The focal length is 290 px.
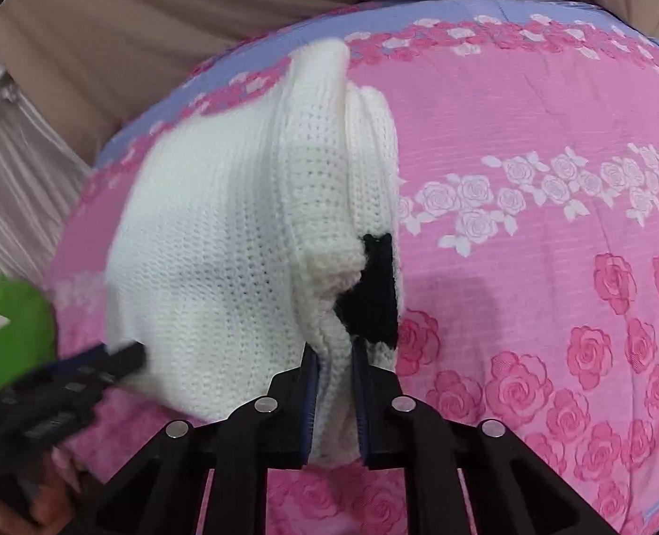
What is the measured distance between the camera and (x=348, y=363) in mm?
106

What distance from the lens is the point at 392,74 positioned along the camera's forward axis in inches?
9.87

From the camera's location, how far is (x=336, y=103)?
132 mm

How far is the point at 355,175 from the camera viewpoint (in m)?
0.12

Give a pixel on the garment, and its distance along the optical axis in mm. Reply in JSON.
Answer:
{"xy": [224, 262], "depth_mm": 134}

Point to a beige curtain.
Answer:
[149, 32]

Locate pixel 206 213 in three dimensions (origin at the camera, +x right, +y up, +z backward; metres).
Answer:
(-0.067, 0.030, -0.147)

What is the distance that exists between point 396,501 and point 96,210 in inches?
23.63

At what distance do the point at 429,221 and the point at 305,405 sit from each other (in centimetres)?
13.7

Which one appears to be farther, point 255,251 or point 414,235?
point 414,235

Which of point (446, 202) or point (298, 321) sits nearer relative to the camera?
point (298, 321)

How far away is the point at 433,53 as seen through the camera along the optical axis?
249 mm

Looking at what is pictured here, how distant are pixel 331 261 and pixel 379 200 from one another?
0.124 ft

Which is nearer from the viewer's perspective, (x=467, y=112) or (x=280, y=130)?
(x=280, y=130)

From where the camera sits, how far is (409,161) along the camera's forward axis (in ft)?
0.65

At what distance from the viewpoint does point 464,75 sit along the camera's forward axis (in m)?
0.22

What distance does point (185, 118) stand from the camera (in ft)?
1.28

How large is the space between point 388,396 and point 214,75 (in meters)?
0.60

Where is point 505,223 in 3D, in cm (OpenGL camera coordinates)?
(10.7, 2.8, -15.4)
